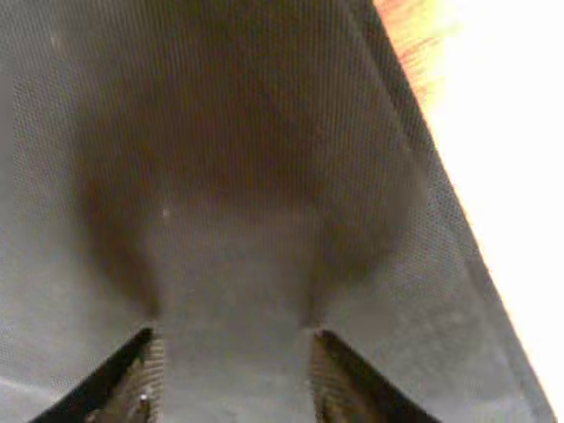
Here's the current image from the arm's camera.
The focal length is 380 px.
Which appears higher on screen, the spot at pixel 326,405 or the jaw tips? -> The jaw tips.
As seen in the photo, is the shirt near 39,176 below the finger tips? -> No.
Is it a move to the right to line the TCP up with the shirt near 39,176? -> No.
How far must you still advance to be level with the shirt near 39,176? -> 0.011 m.
